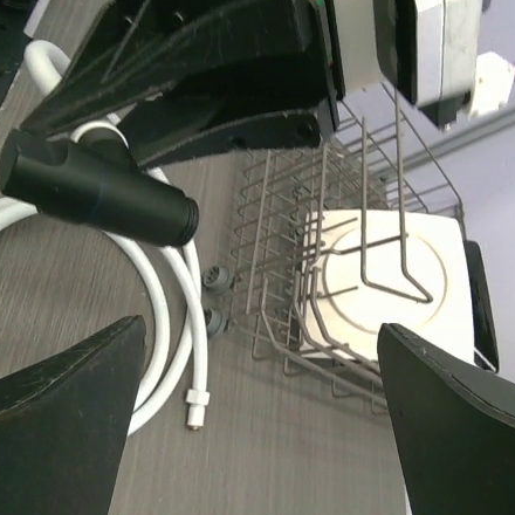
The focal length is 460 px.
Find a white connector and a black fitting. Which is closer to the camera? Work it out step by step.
White connector: pixel (495, 73), depth ≈ 17.3 cm
Black fitting: pixel (74, 184), depth ≈ 13.6 cm
Comparison: 13.6 < 17.3
Answer: black fitting
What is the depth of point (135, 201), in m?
0.150
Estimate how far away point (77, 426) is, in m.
0.101
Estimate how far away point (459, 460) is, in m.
0.087
